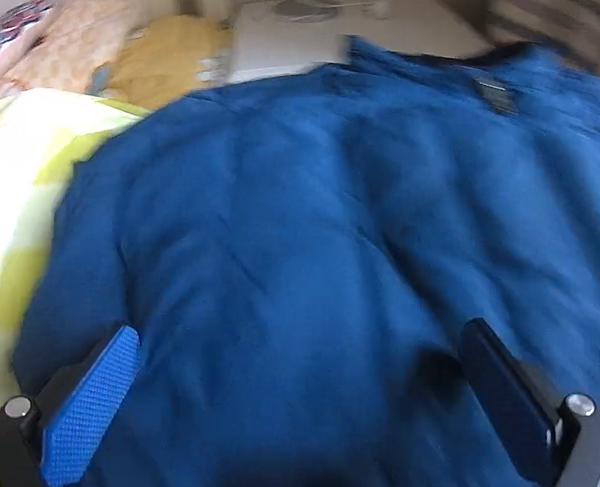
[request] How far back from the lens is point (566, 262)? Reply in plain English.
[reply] 12.0cm from the camera.
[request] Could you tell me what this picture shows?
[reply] A slightly blurry view from a gripper looks down on a blue garment, probably a jacket, spread out with other colorful fabrics and a pale surface behind it.
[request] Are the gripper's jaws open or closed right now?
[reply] The gripper is open, with its two fingers spread wide apart.
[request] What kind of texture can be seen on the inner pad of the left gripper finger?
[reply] It has a fine, grid-like texture of small bumps.
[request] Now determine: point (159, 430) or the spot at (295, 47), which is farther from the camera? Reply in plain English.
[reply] The spot at (295, 47), it's more distant.
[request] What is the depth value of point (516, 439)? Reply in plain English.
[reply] Close to 7.3cm.
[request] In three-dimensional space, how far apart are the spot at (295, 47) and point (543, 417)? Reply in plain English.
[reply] Around 69.8cm.
